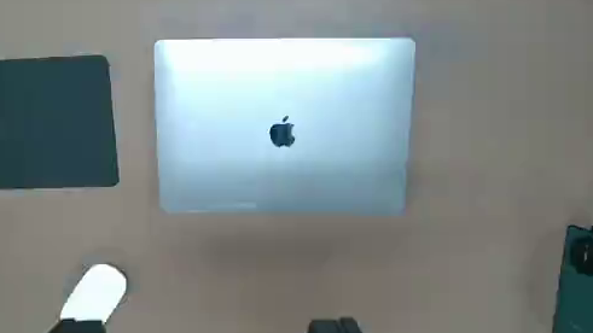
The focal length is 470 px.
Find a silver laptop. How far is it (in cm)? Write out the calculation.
Position in the image: (273, 123)
Edges: (157, 127), (410, 127)
Apparent span = 410 - 157 = 253 px
Actual span ~ 30.5 cm
Depth = focal length * actual span / apparent span = 470 * 30.5 / 253 = 56.7 cm
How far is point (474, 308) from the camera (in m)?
0.611
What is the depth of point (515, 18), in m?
0.536
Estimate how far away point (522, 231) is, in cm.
58.7
